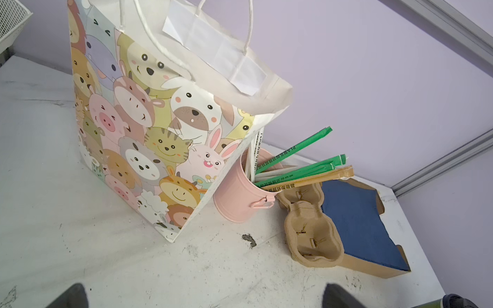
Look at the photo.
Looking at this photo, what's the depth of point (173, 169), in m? 0.266m
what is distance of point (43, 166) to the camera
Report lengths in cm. 33.1cm
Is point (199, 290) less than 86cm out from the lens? yes
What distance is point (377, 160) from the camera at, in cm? 81.5cm
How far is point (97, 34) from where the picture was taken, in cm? 20.3cm
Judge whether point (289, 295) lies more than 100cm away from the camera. no
